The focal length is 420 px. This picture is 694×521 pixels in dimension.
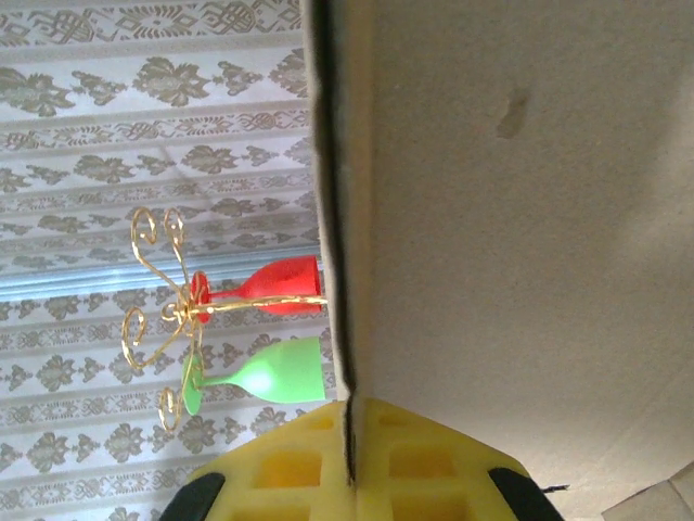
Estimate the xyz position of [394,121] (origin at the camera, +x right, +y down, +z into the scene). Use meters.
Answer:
(0.008, -0.025, 0.075)

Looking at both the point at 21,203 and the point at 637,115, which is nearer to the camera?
the point at 637,115

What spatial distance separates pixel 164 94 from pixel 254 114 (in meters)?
0.10

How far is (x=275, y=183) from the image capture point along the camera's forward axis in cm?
63.1

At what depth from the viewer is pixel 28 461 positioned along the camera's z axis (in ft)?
2.50

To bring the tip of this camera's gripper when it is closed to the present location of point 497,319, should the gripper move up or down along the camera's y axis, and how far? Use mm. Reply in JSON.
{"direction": "up", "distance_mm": 19}

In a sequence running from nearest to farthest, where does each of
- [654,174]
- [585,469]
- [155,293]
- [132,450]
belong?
[654,174], [585,469], [132,450], [155,293]

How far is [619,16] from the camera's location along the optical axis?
0.07 m

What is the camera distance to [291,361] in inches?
20.56

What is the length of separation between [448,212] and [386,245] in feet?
0.05

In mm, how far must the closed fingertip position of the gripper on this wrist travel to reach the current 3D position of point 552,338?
66

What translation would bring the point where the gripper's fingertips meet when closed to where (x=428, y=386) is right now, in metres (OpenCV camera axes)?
(0.023, 0.004, 0.038)

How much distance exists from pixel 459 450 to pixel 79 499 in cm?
93.0

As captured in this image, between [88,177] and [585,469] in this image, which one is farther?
[88,177]

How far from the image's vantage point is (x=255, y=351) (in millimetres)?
840

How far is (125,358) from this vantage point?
82.8 centimetres

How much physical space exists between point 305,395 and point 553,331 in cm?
44.4

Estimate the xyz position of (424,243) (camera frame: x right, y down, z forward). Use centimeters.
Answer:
(1.7, -0.4, 9.6)

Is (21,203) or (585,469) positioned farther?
(21,203)

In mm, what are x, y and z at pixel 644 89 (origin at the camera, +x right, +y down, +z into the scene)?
(55, -32, 78)

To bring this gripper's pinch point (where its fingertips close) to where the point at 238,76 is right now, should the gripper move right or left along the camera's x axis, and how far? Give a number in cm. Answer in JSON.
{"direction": "left", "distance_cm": 11.4}

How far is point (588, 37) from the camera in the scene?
7.1cm

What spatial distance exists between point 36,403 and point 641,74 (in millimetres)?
1017

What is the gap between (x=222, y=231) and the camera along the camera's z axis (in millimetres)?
767

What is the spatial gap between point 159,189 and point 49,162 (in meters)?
0.13

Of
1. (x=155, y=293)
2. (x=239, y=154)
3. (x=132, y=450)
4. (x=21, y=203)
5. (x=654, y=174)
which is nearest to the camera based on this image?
(x=654, y=174)

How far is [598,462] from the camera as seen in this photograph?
188 mm
